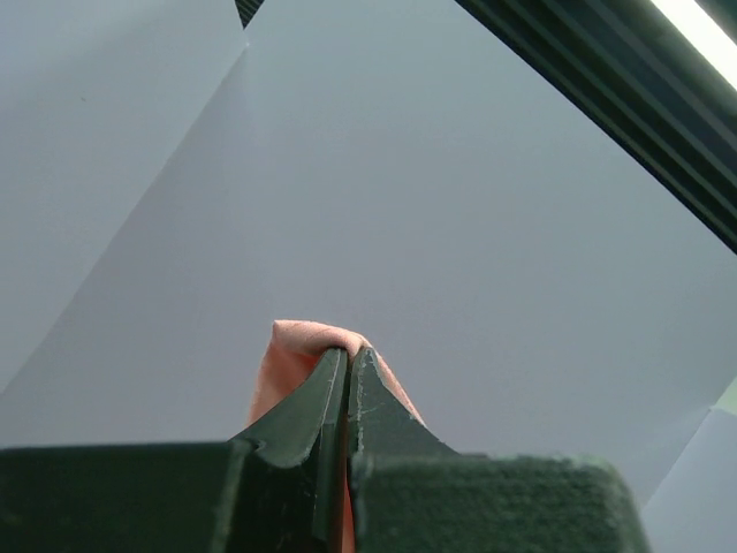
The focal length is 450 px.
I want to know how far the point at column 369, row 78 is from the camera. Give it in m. 0.754
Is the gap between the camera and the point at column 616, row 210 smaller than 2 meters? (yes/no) Yes.
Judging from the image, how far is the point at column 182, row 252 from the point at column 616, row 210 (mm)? 785
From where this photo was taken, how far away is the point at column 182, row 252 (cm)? 73.6
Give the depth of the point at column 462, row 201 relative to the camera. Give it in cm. 79.9
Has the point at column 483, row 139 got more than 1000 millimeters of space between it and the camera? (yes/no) No.
